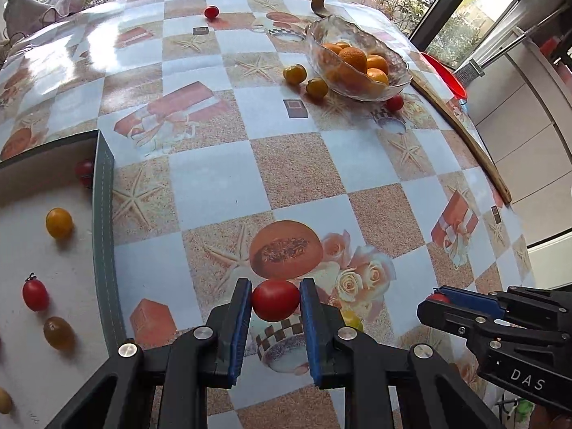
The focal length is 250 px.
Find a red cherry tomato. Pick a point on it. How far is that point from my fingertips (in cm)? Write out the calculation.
Where the fingertips would meet: pixel (275, 286), depth ≈ 13.1 cm
Red cherry tomato: pixel (276, 301), depth ≈ 11.2 cm
Forward = object depth - fingertip depth = 11.2 - 13.1 = -1.9 cm
Right of the fingertips ≈ 0.0 cm
Down from the fingertips ≈ 0.2 cm
Distance = √(forward² + right² + down²) = √((-1.9)² + 0.0² + 0.2²) = 1.9 cm
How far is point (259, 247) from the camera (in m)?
0.172
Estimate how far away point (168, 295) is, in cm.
14.8
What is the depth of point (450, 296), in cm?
14.7
